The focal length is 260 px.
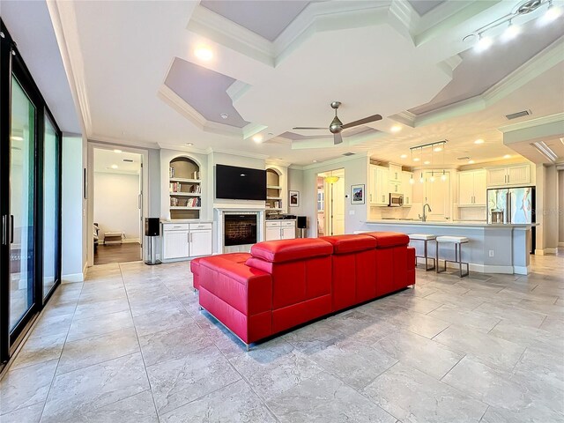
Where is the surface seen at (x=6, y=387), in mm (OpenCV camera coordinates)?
(-1714, 1094, 1628)

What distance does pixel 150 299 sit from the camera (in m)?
3.29

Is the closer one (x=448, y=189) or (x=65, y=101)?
(x=65, y=101)

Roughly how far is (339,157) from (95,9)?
6037 millimetres

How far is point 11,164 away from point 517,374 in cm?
398

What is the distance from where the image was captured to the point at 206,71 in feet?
10.1

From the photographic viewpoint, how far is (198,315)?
2.77 metres

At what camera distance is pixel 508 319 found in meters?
2.62

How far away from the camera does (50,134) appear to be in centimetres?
352

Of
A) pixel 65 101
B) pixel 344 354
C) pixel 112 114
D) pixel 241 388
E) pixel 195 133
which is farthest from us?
pixel 195 133

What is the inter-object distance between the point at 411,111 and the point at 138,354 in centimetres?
485

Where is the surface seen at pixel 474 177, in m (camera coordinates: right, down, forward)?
(5.82, -1.03, 7.91)

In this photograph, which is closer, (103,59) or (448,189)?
(103,59)

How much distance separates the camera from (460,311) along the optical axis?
9.29 ft

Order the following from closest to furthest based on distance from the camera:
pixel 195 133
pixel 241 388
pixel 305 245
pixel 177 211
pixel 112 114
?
pixel 241 388 < pixel 305 245 < pixel 112 114 < pixel 195 133 < pixel 177 211

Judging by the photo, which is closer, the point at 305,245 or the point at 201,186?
the point at 305,245

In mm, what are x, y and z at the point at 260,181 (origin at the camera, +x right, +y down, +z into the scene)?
(-568, -799, 6879)

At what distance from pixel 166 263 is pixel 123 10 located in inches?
181

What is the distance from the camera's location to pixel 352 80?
2.88 m

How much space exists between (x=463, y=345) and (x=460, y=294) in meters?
1.53

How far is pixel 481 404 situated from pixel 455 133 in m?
4.76

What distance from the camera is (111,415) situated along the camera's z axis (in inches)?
54.9

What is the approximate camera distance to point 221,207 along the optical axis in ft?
20.1
